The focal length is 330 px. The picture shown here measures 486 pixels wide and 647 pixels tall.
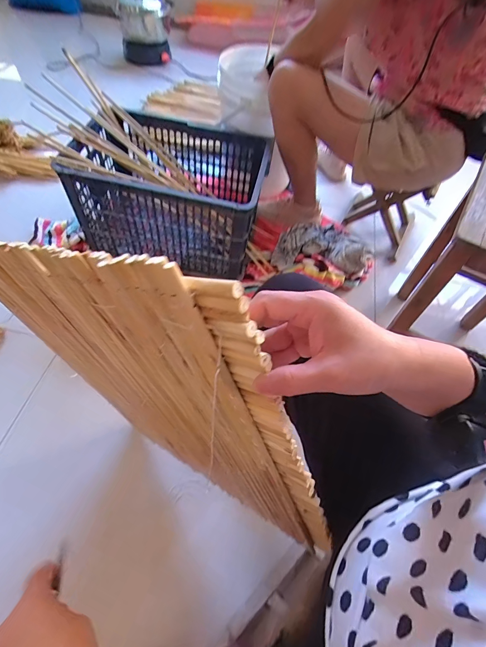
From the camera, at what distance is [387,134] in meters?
0.77

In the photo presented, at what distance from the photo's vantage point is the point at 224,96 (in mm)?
970

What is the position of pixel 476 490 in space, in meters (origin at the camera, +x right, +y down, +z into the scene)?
(0.176, 0.126, 0.248)

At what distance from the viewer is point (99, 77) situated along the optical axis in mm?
1554

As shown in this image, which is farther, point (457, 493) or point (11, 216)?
point (11, 216)

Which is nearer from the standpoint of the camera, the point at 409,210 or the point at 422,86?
the point at 422,86

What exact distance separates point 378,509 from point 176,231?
0.75 metres

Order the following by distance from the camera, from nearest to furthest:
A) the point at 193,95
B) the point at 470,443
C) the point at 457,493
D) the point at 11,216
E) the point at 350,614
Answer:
the point at 470,443 < the point at 457,493 < the point at 350,614 < the point at 11,216 < the point at 193,95

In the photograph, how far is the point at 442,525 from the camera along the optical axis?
10.54 inches

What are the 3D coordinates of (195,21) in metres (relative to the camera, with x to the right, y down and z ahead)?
(-0.283, -1.794, 1.958)

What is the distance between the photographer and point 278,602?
0.57 meters

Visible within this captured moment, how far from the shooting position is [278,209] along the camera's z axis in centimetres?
111.1

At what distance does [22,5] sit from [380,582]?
2946mm

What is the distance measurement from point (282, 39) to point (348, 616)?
83.27 inches

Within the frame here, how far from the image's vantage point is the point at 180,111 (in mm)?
1327

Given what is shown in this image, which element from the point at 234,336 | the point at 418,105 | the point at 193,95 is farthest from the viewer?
the point at 193,95

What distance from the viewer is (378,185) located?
3.071ft

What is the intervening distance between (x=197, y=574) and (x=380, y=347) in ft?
2.12

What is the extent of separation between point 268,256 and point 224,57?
1.845ft

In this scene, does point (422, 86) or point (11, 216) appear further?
point (11, 216)

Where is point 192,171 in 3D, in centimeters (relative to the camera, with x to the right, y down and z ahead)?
(-16.3, -49.0, 106.2)

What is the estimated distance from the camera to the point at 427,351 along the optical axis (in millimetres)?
249

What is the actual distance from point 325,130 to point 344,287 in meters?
0.43
